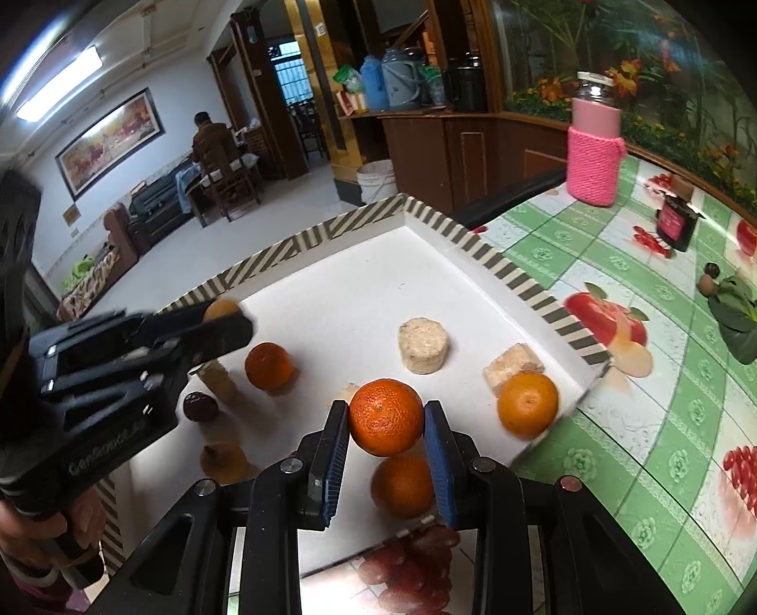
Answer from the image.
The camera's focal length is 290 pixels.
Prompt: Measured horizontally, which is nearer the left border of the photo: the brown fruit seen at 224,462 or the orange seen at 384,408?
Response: the brown fruit

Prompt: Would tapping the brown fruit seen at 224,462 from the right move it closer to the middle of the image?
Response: no

